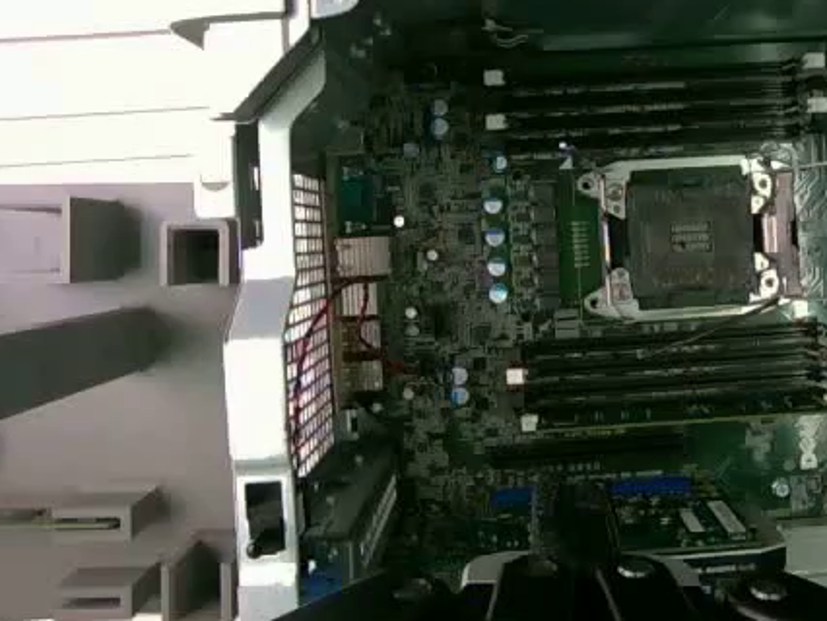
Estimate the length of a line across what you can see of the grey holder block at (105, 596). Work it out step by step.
Real span ≈ 2.2 cm
Edge pixels: (104, 568), (107, 618)
Span in the image = √((107 − 104)² + (618 − 568)²) = 50 px
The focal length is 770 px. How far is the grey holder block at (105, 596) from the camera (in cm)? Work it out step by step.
Distance from the camera = focal length × real span ÷ span in the image = 770 × 2.2 ÷ 50 = 33.9 cm
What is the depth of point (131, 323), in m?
0.356
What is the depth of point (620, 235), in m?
0.362
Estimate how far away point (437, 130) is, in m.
0.356
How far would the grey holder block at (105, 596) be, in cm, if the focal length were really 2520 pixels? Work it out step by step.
Distance from the camera = focal length × real span ÷ span in the image = 2520 × 2.2 ÷ 50 = 110.9 cm
